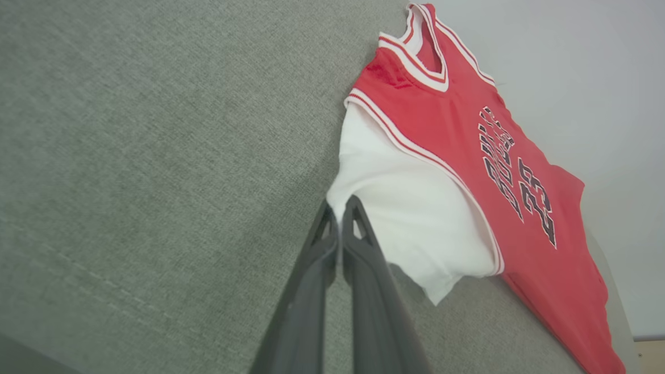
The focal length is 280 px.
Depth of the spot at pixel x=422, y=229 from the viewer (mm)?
170
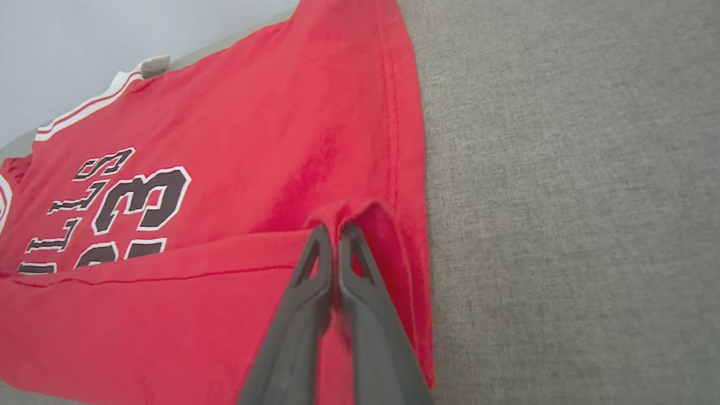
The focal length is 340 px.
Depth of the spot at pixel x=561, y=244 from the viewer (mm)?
116
